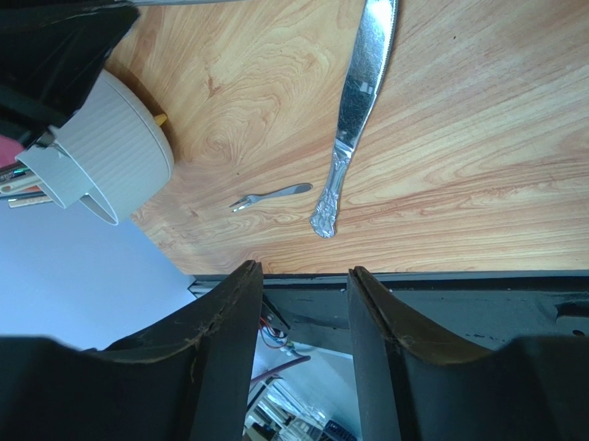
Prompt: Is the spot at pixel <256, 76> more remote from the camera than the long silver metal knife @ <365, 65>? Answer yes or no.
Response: yes

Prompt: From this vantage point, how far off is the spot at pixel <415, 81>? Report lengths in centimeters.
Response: 19.3

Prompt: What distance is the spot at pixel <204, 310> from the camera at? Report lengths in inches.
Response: 3.7

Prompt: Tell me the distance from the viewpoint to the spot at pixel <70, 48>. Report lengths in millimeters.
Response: 229

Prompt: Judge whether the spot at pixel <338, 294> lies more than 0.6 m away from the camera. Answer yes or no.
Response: no

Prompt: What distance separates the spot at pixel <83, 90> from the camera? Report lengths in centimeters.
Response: 24.8

